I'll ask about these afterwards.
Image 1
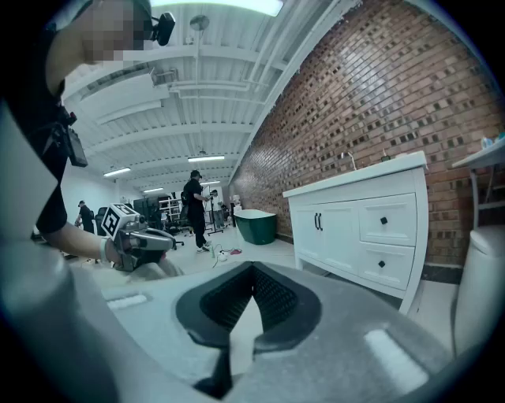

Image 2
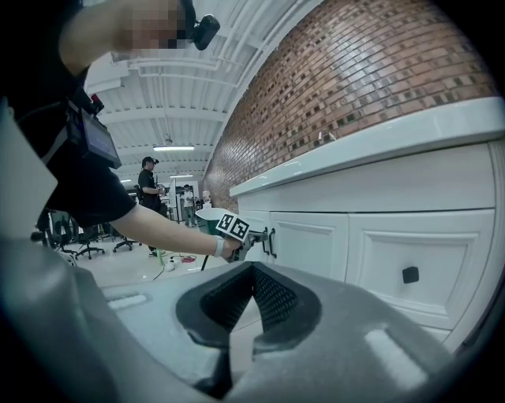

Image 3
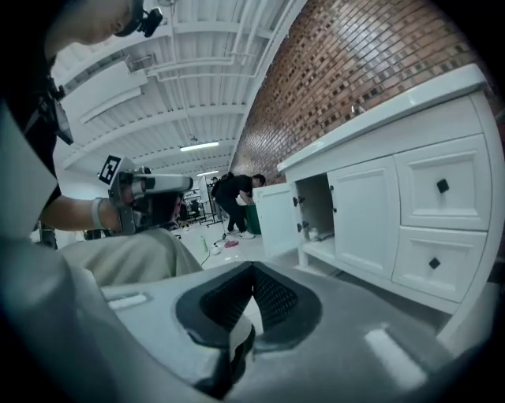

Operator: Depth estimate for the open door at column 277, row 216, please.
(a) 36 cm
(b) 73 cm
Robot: b
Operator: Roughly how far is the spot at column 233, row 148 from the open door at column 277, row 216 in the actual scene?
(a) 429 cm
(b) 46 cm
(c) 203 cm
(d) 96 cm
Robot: a
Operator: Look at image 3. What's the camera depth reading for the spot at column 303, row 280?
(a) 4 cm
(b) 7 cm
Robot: b
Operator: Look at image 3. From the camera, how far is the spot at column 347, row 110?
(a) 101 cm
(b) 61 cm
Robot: b
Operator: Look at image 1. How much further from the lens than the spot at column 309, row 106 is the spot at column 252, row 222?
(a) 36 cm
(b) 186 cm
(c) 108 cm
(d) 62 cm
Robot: c
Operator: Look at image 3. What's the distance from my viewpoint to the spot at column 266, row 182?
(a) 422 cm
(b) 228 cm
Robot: b
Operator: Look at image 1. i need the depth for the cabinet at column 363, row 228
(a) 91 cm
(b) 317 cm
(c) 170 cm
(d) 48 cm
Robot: d
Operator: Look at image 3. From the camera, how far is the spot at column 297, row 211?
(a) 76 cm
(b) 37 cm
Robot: a
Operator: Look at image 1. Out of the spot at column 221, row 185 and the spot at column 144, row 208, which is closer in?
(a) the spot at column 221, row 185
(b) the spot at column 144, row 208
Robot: b
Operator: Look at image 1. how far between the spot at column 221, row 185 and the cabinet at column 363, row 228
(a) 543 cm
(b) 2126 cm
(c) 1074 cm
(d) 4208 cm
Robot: a
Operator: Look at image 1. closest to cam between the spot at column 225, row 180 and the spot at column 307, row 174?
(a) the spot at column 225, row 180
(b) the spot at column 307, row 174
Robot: b
